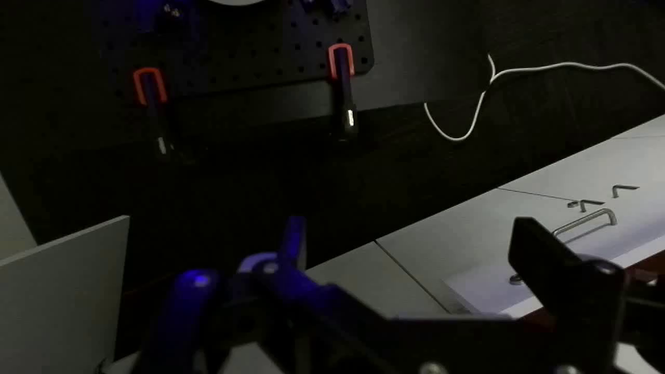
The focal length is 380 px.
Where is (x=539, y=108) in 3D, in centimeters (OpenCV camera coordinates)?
(61.3, -24.2, 114.4)

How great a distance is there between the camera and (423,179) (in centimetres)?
111.8

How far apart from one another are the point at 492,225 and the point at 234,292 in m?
0.791

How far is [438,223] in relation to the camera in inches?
38.24

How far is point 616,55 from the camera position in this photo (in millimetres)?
1165

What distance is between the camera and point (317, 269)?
1014mm

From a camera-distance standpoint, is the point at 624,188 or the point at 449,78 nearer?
the point at 449,78

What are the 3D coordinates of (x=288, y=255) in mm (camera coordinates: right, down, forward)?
(-15, 22, 126)

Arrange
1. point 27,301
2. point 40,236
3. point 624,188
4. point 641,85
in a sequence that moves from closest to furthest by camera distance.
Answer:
point 27,301, point 624,188, point 40,236, point 641,85

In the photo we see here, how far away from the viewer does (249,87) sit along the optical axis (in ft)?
1.422

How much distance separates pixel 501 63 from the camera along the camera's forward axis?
3.672 feet

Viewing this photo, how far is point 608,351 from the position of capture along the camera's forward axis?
75 mm

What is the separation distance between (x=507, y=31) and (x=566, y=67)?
0.710 ft

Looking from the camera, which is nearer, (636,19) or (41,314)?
(41,314)

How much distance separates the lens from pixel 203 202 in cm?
104.1

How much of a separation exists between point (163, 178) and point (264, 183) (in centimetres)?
26.4

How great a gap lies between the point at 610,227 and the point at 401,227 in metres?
0.526

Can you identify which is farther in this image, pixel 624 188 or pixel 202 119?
pixel 624 188

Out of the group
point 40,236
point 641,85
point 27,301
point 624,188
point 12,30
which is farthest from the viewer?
point 641,85

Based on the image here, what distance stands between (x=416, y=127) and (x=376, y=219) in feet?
0.960

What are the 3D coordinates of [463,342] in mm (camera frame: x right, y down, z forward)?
(29, 35, 87)

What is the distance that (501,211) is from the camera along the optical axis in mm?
865

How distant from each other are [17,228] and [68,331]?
38.9cm
